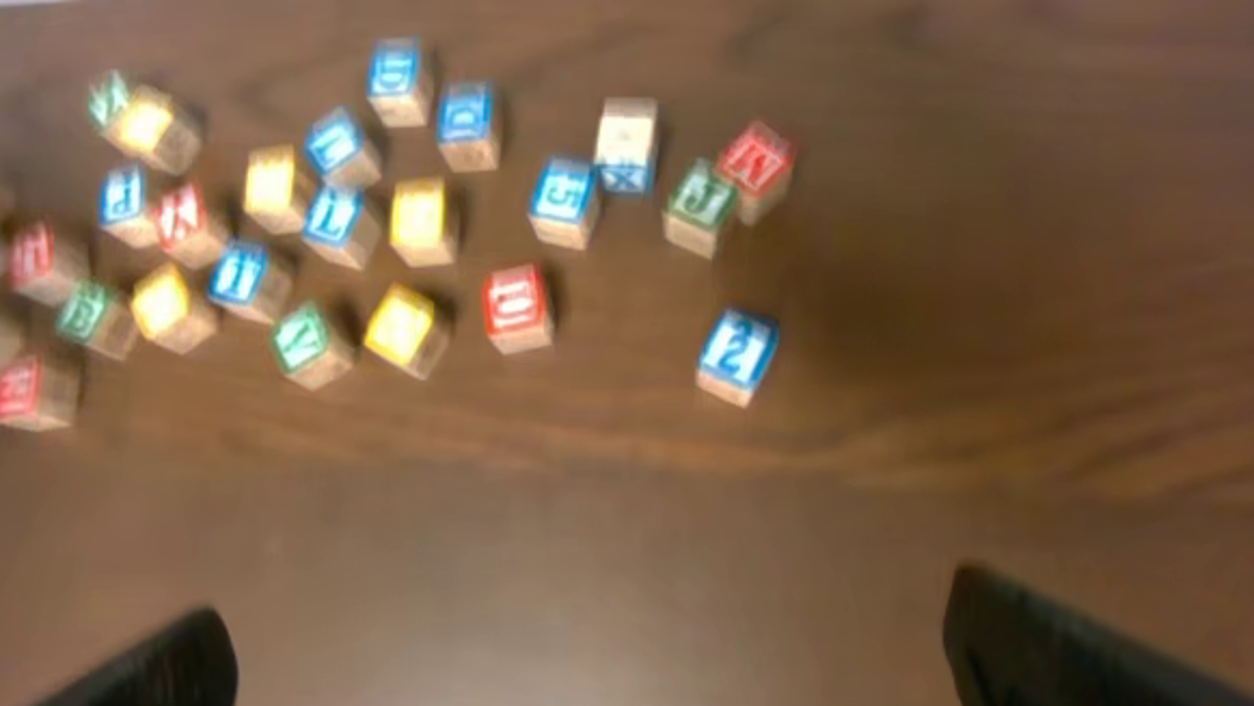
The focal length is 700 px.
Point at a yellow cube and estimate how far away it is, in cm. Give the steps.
Position in the image: (421, 219)
Edges: (418, 179), (426, 263)
Apparent span = √((426 - 418)² + (263 - 179)²) = 84 px
Physical span ≈ 4.8 cm
Distance = focal length × physical span / apparent span = 700 × 4.8 / 84 = 40.0 cm
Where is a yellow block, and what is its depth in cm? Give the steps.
Position in the image: (402, 322)
Edges: (382, 356), (417, 295)
Apparent span = √((417 - 382)² + (356 - 295)²) = 70 px
Physical span ≈ 3.9 cm
Distance = focal length × physical span / apparent span = 700 × 3.9 / 70 = 39.0 cm
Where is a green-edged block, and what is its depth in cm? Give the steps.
Position in the image: (704, 195)
Edges: (687, 222), (719, 178)
Apparent span = √((719 - 687)² + (222 - 178)²) = 54 px
Physical span ≈ 2.9 cm
Distance = focal length × physical span / apparent span = 700 × 2.9 / 54 = 37.6 cm
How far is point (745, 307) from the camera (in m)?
0.379
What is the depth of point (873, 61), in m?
0.406
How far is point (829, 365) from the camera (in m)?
0.363
